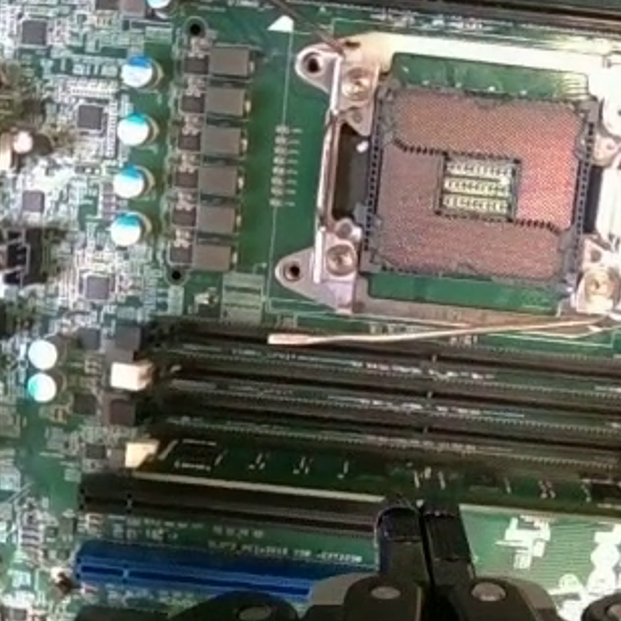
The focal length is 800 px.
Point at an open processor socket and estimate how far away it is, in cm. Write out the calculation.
Pixel: (482, 181)
Endpoints: (461, 319), (489, 43)
Span in pixels = sqrt((489 - 461)**2 + (319 - 43)**2) = 277 px
Real span ~ 7.4 cm
Depth = focal length * real span / span in pixels = 800 * 7.4 / 277 = 21.4 cm
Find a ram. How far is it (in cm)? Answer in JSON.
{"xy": [324, 476], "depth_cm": 20.5}
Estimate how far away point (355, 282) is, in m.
0.21
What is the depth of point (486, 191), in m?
0.21
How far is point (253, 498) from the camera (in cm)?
21.7
